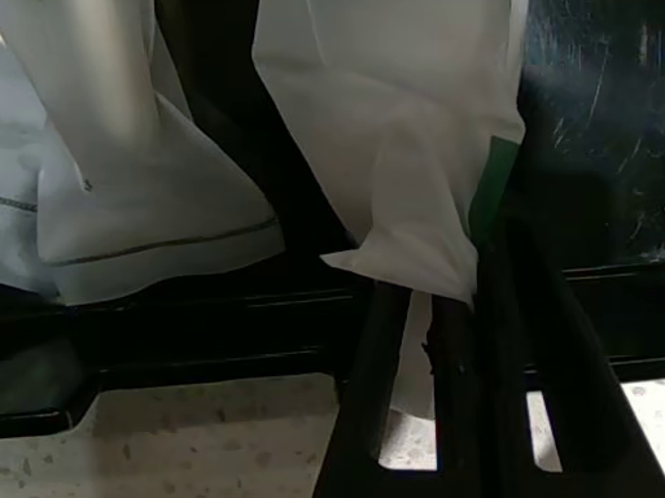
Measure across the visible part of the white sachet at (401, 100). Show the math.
Physical size ≈ 3.2 cm
Edge pixels: (271, 97), (516, 104)
Size in pixels = √((516 − 271)² + (104 − 97)²) = 245 px
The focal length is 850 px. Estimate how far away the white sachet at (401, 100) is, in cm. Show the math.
Distance from the camera = focal length × physical size / size in pixels = 850 × 3.2 / 245 = 11.1 cm
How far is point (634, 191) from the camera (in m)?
0.171
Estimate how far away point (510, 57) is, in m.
0.111
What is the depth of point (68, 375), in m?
0.145
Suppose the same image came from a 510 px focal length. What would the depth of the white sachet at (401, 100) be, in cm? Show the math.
Distance from the camera = focal length × physical size / size in pixels = 510 × 3.2 / 245 = 6.7 cm
